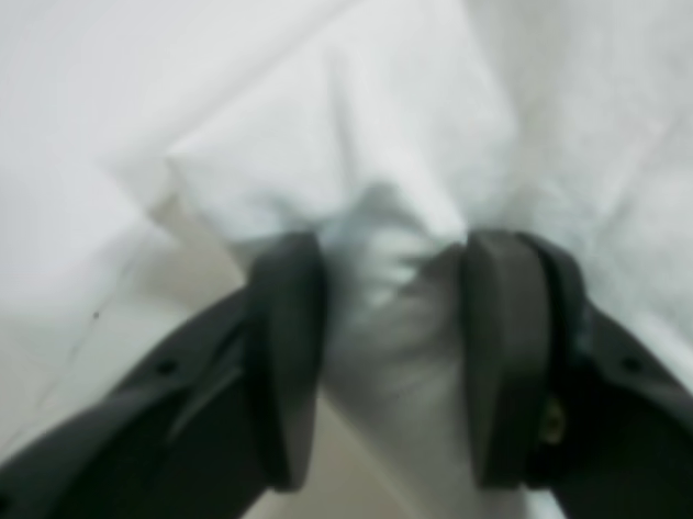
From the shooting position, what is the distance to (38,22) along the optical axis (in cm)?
12.1

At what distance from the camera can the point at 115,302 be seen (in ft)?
0.395

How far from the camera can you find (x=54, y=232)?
120 millimetres

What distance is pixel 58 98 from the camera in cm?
12.1

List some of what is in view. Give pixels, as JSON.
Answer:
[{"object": "T-shirt", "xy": [681, 180]}]

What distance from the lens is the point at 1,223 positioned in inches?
4.72

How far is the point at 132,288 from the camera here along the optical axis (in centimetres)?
12.0

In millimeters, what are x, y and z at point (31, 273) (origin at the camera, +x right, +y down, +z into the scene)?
(-59, 3, 120)

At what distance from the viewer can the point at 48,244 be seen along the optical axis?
12.0cm

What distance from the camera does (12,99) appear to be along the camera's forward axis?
0.120 m
